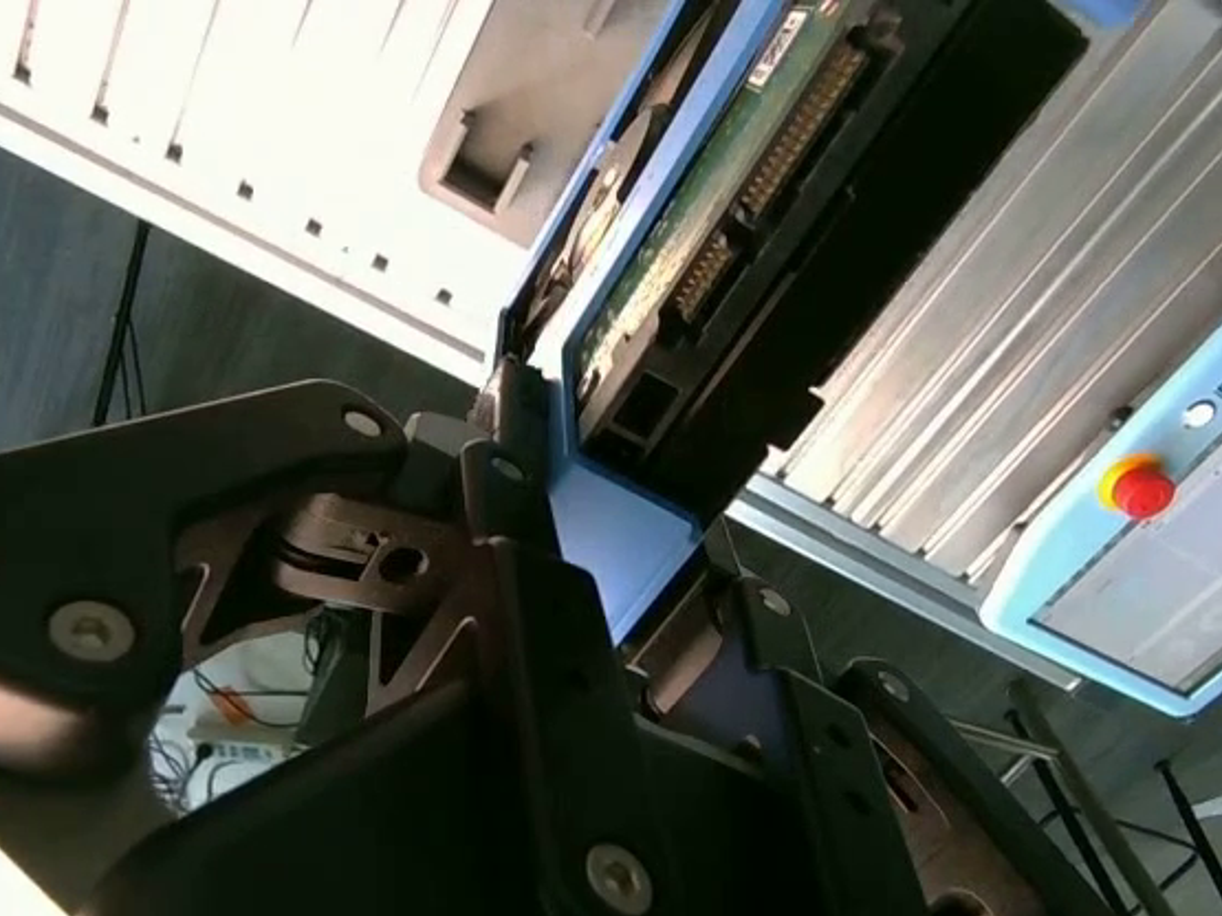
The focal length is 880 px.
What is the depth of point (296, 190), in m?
0.468
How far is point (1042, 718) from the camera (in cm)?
166.3
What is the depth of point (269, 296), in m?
1.310
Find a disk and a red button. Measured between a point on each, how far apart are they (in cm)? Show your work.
Disk: at (712, 199), depth ≈ 12.0 cm
Red button: at (1141, 487), depth ≈ 48.8 cm
Gap in the image plane ≈ 32.0 cm
Depth gap = 48.8 − 12.0 = 36.8 cm
Distance = √(gap in the image plane² + depth gap²) = √(32.0² + 36.8²) = 48.8 cm
